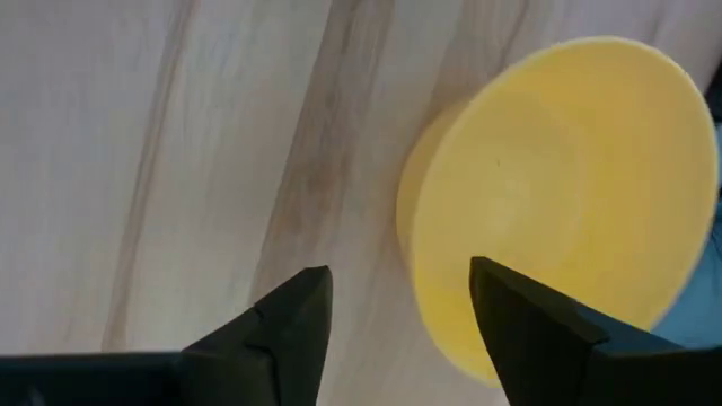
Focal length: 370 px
Tell me the distance between the camera and the yellow bowl at (564, 191). Tell me briefly.
Answer:
16.4 cm from the camera.
Judge whether the surface at (70, 257) lies more than 6.7 cm away from the camera. Write 1 for yes and 0 for no.
Answer:
1
Depth to the surface at (486, 37), please. Tell me briefly.
Answer:
Maybe 14.4 cm.
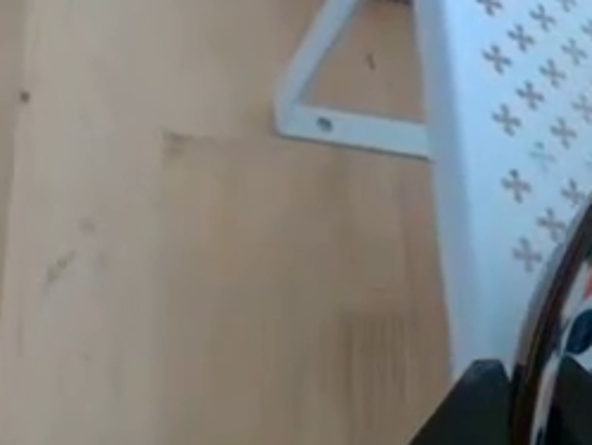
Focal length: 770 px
Tell me the distance between the camera and the surface at (284, 436). Tell me briefly.
Answer:
26.2 cm from the camera.
Judge whether the surface at (58, 41) lies more than 15 cm away from the camera. Write 1 for yes and 0 for no.
Answer:
1
Depth to the surface at (41, 232), please. Tell me briefly.
Answer:
Maybe 26.6 cm.
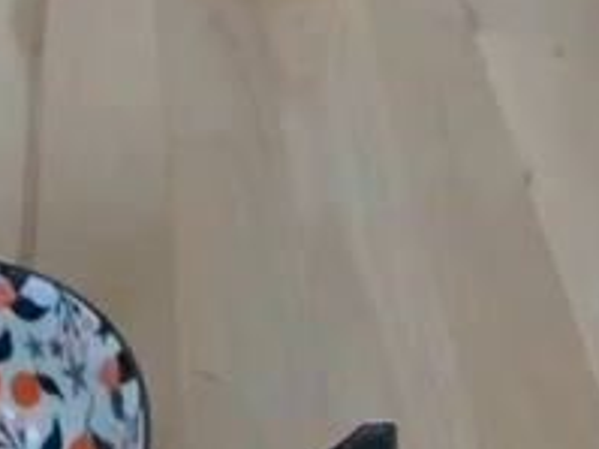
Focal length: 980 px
Tell me the distance between the camera and the surface at (115, 194). Tell me briefly.
Answer:
37.7 cm from the camera.
Judge whether the surface at (88, 444) lies more than 50 cm away from the camera. Write 1 for yes and 0 for no.
Answer:
0
Depth to the surface at (468, 299), please. Tell me briefly.
Answer:
Maybe 34.8 cm.
